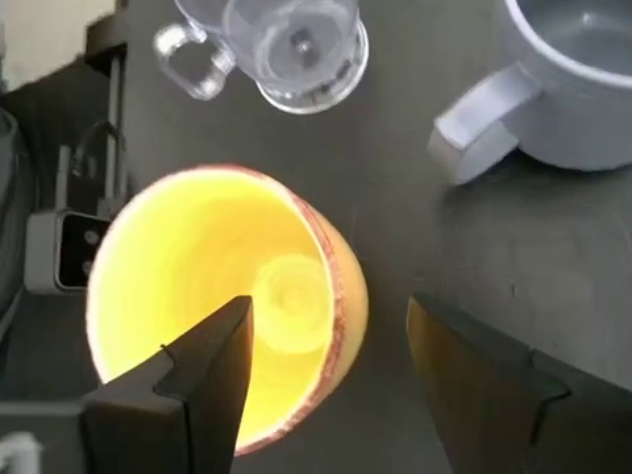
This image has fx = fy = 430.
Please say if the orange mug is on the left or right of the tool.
Left.
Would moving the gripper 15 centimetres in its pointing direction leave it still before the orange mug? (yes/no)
No.
